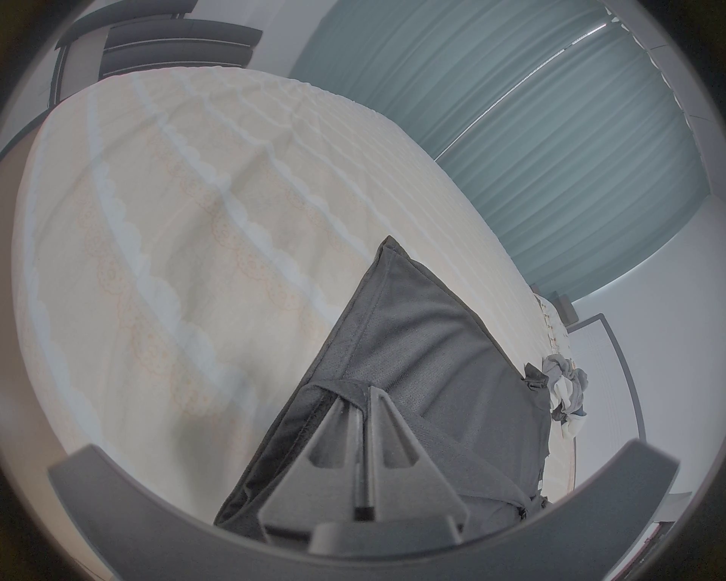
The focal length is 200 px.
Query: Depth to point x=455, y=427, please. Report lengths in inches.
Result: 5.8 inches
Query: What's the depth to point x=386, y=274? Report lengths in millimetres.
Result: 186 millimetres
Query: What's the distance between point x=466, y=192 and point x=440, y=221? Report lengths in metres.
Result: 1.191 metres
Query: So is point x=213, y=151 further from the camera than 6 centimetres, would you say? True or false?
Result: True
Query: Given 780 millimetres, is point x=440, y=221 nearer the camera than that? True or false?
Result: True
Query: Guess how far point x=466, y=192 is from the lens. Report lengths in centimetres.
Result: 124.8 centimetres
